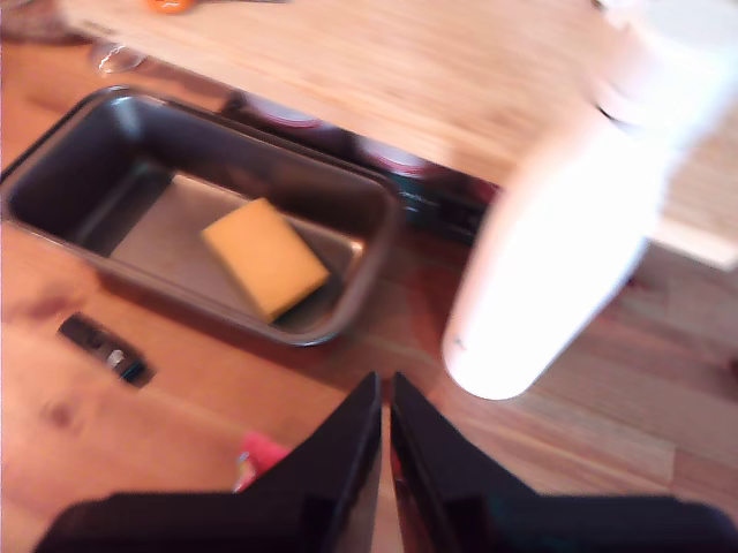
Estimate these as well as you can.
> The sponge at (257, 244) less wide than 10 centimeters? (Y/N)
Y
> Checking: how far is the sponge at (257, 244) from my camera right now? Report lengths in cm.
approx. 40.6 centimeters
